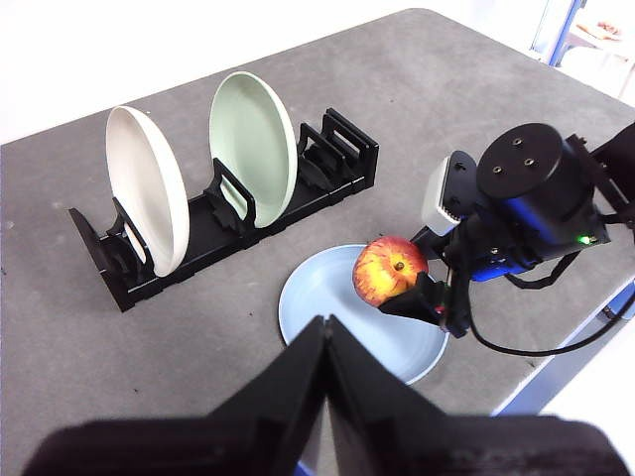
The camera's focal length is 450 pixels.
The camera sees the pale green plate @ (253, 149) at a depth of twenty-four inches.
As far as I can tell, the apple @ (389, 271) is seventeen inches from the camera.
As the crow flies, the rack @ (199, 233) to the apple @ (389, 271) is twelve inches.
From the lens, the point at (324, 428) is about eighteen inches away.
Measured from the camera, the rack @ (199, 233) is twenty-five inches away.
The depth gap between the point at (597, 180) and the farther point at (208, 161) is sixteen inches.
